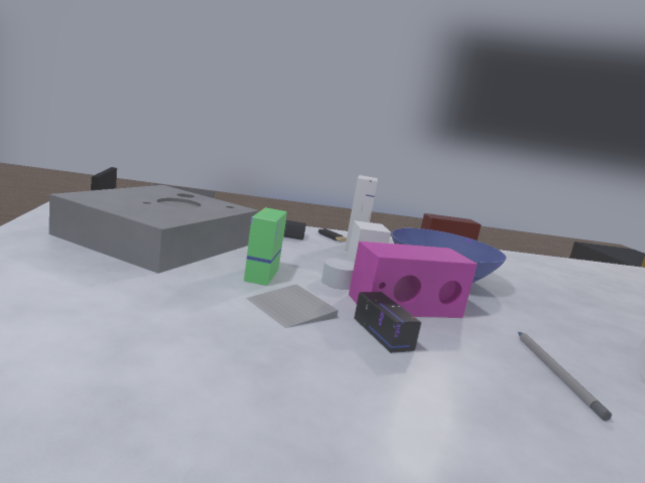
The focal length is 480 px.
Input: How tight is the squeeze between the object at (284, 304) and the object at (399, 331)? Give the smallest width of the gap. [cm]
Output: ~1.5 cm
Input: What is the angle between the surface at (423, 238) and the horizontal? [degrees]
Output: ~57°
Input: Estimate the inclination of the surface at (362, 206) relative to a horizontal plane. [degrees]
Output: ~90°
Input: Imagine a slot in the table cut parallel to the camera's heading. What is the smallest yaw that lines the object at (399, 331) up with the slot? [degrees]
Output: ~27°
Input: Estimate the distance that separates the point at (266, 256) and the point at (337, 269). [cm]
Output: ~7.1 cm
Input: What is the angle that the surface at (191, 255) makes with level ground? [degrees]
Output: ~90°
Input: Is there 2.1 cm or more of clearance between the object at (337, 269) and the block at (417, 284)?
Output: no
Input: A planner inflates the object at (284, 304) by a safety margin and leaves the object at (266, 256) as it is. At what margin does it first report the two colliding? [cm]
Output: ~1.8 cm
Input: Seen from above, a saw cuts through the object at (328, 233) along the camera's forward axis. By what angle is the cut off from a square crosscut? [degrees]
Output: ~47°
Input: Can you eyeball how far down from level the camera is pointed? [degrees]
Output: ~15°
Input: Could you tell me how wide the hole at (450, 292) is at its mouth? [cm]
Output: ~2.4 cm
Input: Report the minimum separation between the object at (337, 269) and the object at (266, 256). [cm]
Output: ~4.5 cm
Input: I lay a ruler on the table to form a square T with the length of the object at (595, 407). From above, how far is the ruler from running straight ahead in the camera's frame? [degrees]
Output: ~86°
